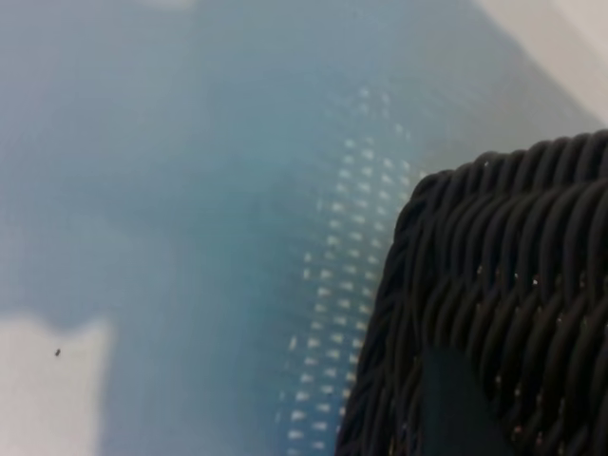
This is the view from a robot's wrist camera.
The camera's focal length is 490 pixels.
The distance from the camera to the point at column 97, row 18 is 14.3 cm.
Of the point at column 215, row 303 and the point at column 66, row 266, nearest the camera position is the point at column 66, row 266.
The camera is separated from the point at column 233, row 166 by 16.7 cm.
